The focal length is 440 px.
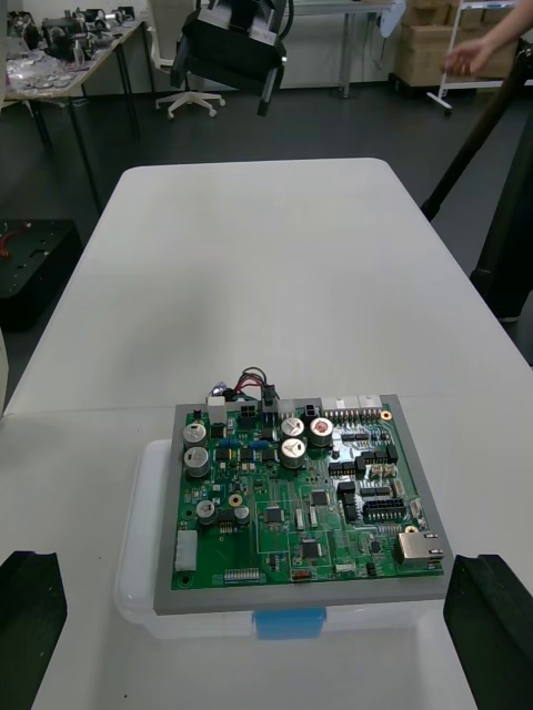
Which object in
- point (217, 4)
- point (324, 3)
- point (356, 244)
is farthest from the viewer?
point (324, 3)

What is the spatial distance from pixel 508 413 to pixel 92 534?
1.656 ft

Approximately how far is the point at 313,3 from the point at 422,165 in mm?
2274

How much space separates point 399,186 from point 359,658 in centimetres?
102.2

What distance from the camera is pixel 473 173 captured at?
3102 millimetres

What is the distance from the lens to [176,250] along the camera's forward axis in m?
0.867

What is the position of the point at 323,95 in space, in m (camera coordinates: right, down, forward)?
(0.690, -2.844, 4.722)

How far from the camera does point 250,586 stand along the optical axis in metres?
0.272

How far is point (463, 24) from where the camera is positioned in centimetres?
410.4

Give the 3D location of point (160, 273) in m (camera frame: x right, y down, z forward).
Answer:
(-0.184, -0.153, 0.805)

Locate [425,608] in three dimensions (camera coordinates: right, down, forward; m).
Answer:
(0.147, 0.225, 0.384)

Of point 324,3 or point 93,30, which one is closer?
point 93,30

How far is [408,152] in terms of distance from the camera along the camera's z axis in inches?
134.84

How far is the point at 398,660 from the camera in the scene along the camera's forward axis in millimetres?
360

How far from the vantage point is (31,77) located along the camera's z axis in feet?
7.421

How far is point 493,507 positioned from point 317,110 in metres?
4.681

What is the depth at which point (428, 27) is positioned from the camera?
13.654 ft

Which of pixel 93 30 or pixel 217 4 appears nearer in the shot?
pixel 217 4

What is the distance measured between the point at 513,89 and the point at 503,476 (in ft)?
3.206

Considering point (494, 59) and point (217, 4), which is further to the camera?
point (494, 59)

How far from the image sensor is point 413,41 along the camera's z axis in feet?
13.679

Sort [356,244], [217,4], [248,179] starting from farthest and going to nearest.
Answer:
[248,179], [356,244], [217,4]

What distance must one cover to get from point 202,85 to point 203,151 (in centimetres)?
167.1
